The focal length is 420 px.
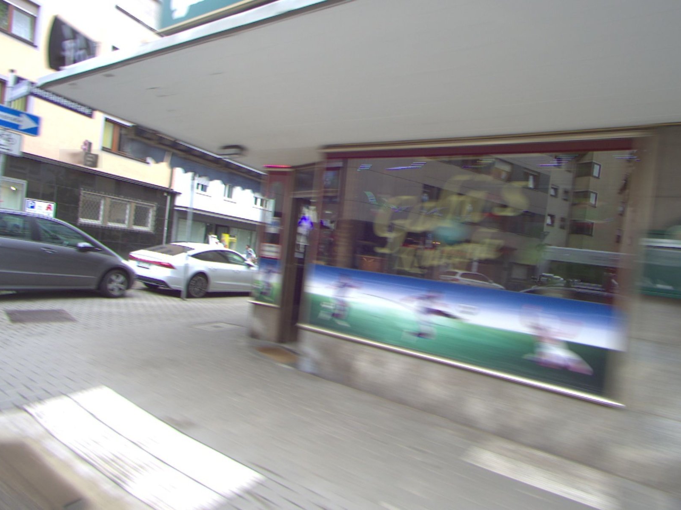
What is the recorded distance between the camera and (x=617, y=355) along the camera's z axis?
9.73ft

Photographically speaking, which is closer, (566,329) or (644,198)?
(644,198)

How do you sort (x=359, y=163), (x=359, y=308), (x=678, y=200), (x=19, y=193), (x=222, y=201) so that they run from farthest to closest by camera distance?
(x=222, y=201) > (x=19, y=193) > (x=359, y=163) > (x=359, y=308) > (x=678, y=200)

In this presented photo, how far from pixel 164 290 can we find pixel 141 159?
21.7ft

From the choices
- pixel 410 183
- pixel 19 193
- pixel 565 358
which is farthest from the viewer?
pixel 19 193

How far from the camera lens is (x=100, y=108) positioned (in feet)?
17.5

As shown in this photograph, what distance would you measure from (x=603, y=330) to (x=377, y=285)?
201 centimetres

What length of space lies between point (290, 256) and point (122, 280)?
192 inches

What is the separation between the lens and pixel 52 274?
8.14 metres

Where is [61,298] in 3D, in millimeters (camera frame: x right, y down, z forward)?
(-5496, 843, 8558)

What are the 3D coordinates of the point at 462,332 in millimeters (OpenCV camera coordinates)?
(1090, 666, 3693)

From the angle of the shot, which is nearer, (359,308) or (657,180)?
(657,180)

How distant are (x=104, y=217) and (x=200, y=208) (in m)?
5.79

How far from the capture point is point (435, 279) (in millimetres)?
3950

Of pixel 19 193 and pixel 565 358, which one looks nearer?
pixel 565 358

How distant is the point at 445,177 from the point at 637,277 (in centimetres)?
504

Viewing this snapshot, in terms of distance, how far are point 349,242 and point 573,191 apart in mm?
5132

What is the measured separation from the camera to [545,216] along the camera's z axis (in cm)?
776

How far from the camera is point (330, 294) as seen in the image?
4584 millimetres

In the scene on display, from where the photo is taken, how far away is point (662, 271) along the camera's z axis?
2868 millimetres

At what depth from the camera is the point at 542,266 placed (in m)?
3.54

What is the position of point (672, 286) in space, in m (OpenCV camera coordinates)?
(2.33, 0.21, 2.83)

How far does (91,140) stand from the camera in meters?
19.2
